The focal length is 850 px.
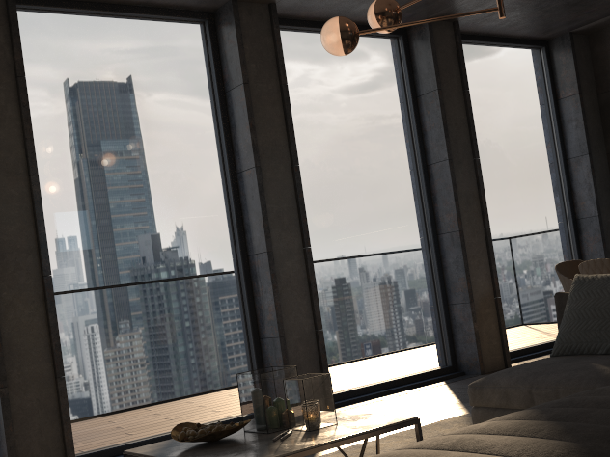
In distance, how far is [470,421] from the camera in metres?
4.87

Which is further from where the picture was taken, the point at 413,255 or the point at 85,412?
the point at 413,255

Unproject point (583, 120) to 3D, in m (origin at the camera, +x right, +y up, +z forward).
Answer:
(2.69, 1.05, 8.24)

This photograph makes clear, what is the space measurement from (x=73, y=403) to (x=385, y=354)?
258cm

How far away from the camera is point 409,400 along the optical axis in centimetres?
614

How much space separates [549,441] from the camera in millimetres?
2434

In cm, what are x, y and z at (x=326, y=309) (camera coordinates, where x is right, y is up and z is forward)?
(17, -62, 653)

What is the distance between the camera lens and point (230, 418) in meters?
5.89

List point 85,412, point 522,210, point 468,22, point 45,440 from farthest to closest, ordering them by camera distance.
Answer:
point 522,210 > point 468,22 > point 85,412 > point 45,440

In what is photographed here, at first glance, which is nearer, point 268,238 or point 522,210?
point 268,238

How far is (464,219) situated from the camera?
715 centimetres

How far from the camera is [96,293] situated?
216 inches

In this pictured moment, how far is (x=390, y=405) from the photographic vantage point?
19.8 feet

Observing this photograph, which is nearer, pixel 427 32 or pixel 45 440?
pixel 45 440

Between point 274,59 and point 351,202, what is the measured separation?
1321 mm

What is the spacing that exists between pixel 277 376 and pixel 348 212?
3.23m

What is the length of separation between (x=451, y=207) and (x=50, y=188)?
10.8 ft

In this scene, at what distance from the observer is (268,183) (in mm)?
6056

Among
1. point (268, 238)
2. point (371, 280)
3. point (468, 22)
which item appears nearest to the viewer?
point (268, 238)

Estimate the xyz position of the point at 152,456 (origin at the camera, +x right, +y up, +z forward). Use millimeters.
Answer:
(-633, -944, 3502)

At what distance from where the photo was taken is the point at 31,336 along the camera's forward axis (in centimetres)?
494

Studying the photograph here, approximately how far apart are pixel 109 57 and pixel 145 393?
2265 mm

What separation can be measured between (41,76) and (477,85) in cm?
406
